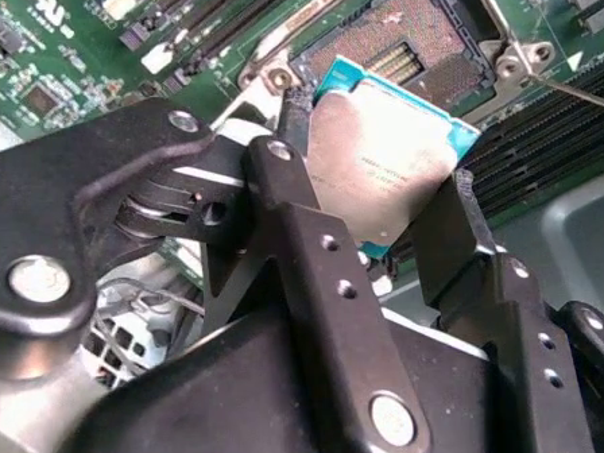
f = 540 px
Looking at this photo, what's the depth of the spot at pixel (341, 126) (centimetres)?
13.8 cm
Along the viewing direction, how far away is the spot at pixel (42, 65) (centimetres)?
20.7 cm
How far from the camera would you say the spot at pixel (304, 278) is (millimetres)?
77 mm
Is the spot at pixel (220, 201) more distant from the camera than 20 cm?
no
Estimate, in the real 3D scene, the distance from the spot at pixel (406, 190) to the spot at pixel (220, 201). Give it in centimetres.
6.3 cm
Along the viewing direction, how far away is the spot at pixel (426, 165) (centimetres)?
14.5 cm
